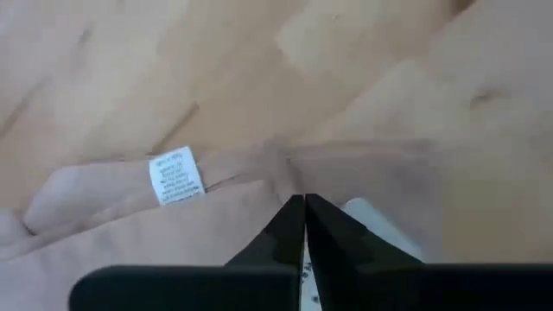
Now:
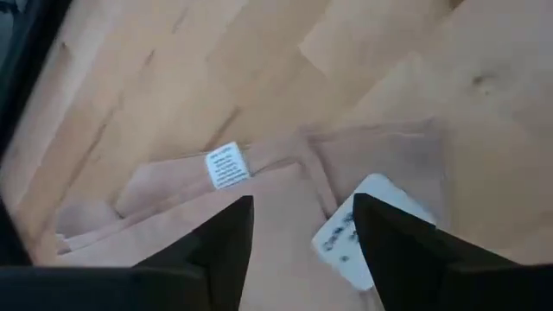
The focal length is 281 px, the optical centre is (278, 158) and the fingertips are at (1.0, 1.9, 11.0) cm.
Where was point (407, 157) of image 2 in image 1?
[394, 181]
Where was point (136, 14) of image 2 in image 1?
out of view
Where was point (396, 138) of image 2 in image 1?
[382, 158]
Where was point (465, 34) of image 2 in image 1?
[468, 46]
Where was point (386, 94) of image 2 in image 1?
[376, 105]
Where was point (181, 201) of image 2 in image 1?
[112, 218]
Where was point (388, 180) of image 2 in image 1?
[372, 206]
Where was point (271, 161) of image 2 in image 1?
[232, 174]
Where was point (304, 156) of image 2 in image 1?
[274, 172]
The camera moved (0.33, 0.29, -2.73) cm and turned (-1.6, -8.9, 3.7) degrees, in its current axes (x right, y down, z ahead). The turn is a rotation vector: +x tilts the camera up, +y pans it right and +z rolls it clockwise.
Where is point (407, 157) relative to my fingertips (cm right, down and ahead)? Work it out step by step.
In image 1: (394, 181)
Lens distortion: small
Corrected for the turn = (394, 181) rotated by (1.6, 8.9, -3.7) degrees = (450, 165)
Disparity in x = 450 - 407 = 43 px
Pixels from centre = 450 - 278 = 172 px
Depth = (focal length * move right - pixels from centre * move ahead) / disparity = (281 * 0.33 - 172 * (-2.73)) / 43 = (92.73 - (-469.56)) / 43 = 562.29 / 43 = 13.1 cm
Right of the camera = (x - centre x) * depth / focal length = (407 - 278) * 13.1 / 281 = 6.0 cm
Down from the camera = (y - centre y) * depth / focal length = (157 - 158) * 13.1 / 281 = 0.0 cm
Offset = (right, down, depth) - fingertips = (6.0, 0.0, 13.1) - (1.0, 1.9, 11.0) = (5.0, -1.9, 2.1) cm
Would closing now pinch that exact spot? no
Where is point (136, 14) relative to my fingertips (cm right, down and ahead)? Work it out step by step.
In image 1: out of view, so can't triangulate
Depth by eye ≈ 19.6 cm
Right of the camera ≈ -10.0 cm
Down from the camera ≈ -10.2 cm
Offset = (right, down, depth) - fingertips = (-10.0, -10.2, 19.6) - (1.0, 1.9, 11.0) = (-11.0, -12.1, 8.6) cm
Would closing now pinch that exact spot? no
